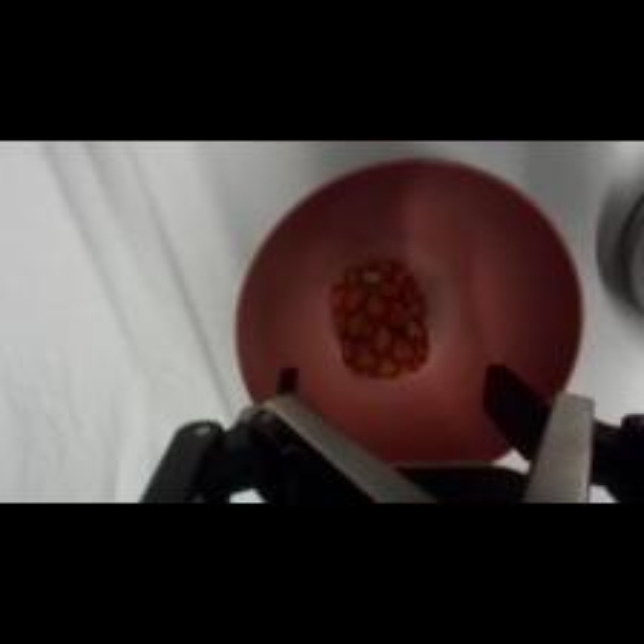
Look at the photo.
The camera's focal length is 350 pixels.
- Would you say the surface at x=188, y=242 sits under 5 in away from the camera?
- No
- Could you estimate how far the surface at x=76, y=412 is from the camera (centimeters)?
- 26.2 cm
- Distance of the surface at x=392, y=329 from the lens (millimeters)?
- 189 mm
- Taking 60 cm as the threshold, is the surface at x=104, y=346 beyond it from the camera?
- No
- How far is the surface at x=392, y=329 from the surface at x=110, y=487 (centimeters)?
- 26.0 cm
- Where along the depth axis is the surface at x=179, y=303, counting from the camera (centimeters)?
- 23.6 cm
